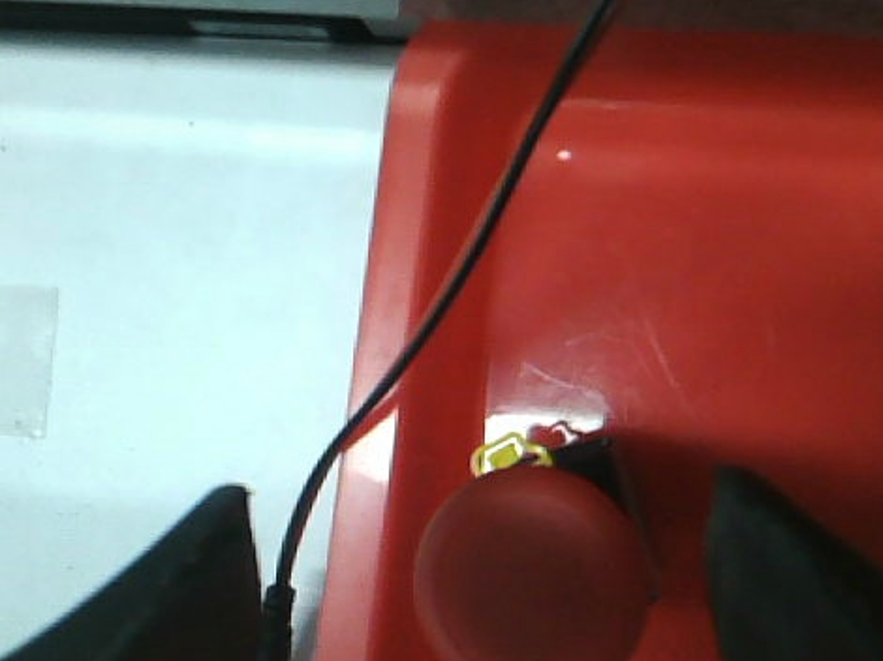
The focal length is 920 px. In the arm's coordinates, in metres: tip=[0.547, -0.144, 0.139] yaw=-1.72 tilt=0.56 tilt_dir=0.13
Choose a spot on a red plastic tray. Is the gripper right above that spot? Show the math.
Red plastic tray: at (784, 256)
Where the gripper would land: (533, 528)
Error right in the image ≈ 0.052 m
Error up in the image ≈ 0.057 m
Image right, in the arm's axes = (cos(yaw), sin(yaw)) = (cos(-1.72), sin(-1.72)) = (-0.149, -0.989)
Image up, in the arm's axes = (-sin(yaw), cos(yaw)) = (0.989, -0.149)
Move = error right × image right + error up × image up = 0.052 × (-0.149, -0.989) + 0.057 × (0.989, -0.149) = (0.049, -0.060) m
New position = tip + move = (0.547, -0.144) + (0.049, -0.060) = (0.596, -0.204) m
Length of the move = √(0.049² + (-0.060)²) = 0.077 m
Lined up (within 0.02 m)? 0.077 ≥ 0.02, so no
